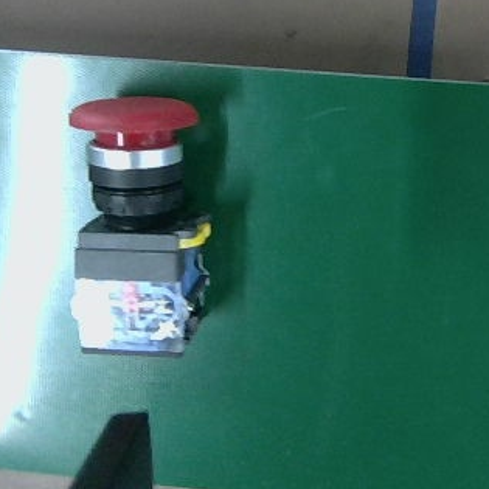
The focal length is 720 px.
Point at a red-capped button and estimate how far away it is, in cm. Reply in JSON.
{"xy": [131, 123], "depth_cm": 21.9}
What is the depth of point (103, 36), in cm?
31.2
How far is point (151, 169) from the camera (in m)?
0.224
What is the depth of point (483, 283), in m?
0.243
